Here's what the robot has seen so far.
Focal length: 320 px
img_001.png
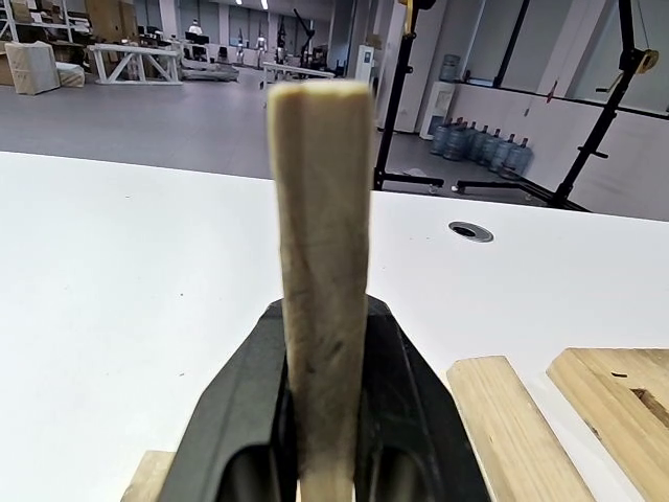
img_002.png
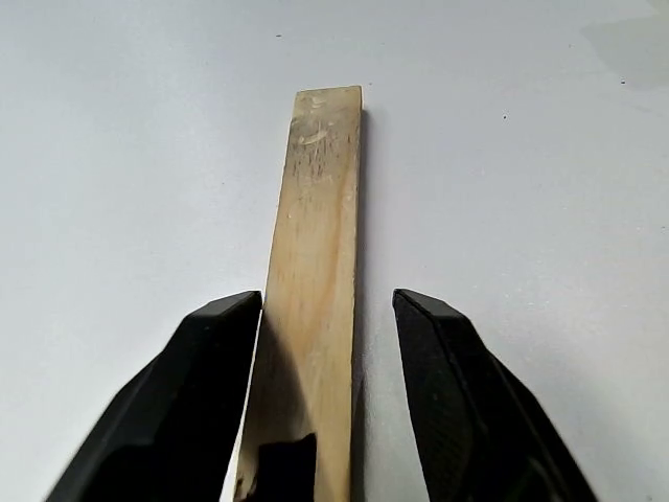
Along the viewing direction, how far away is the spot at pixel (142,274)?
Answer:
4.6 inches.
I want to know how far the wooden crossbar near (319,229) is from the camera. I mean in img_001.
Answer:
Depth: 2.0 inches.
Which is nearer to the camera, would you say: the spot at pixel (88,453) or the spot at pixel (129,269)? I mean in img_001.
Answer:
The spot at pixel (88,453) is the nearer one.
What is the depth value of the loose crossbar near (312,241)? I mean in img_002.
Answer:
Around 4.1 inches.
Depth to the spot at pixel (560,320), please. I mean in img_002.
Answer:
The spot at pixel (560,320) sits about 3.9 inches away.
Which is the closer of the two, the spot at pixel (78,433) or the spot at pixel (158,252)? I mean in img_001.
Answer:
It looks like the spot at pixel (78,433) is nearer.
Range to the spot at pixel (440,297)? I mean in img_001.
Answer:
The camera is 11.5 inches from the spot at pixel (440,297).
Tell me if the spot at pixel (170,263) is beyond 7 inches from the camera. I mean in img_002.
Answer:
no
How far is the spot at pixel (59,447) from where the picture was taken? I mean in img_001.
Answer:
Depth: 5.9 inches.
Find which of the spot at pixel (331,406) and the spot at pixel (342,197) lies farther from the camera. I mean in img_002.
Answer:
The spot at pixel (342,197) is more distant.
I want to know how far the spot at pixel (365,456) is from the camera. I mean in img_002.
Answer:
Depth: 3.4 inches.
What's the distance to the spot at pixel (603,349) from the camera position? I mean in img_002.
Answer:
About 3.8 inches from the camera.
